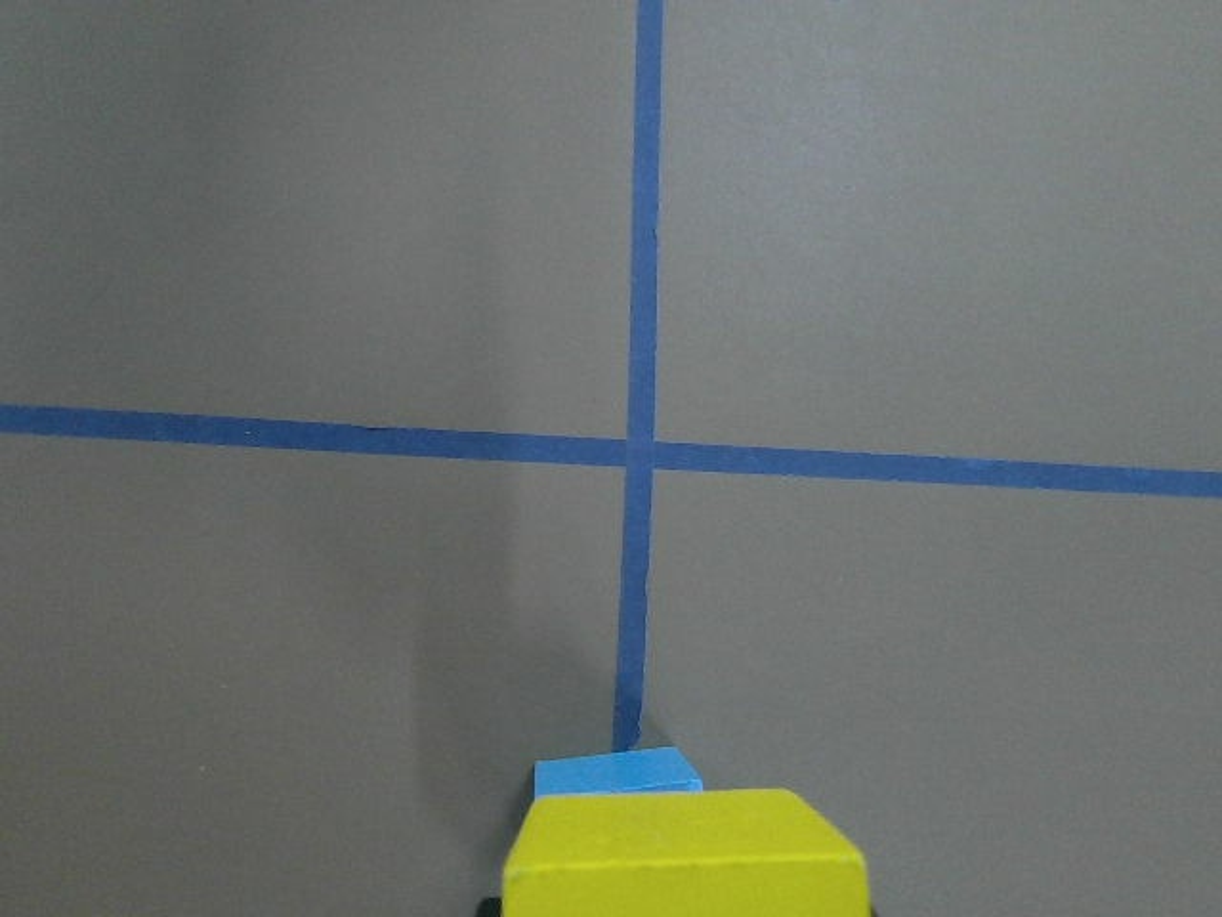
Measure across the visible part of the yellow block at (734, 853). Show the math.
Real size ≈ 5.8 cm
Endpoints: (510, 853), (860, 853)
Size in pixels = 860 - 510 = 350 px
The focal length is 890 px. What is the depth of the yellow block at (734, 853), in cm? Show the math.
Distance from the camera = focal length × real size / size in pixels = 890 × 5.8 / 350 = 14.7 cm
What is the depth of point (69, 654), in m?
0.29
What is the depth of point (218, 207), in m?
0.31
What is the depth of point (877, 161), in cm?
33.9
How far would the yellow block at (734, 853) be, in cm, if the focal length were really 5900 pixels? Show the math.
Distance from the camera = focal length × real size / size in pixels = 5900 × 5.8 / 350 = 97.8 cm
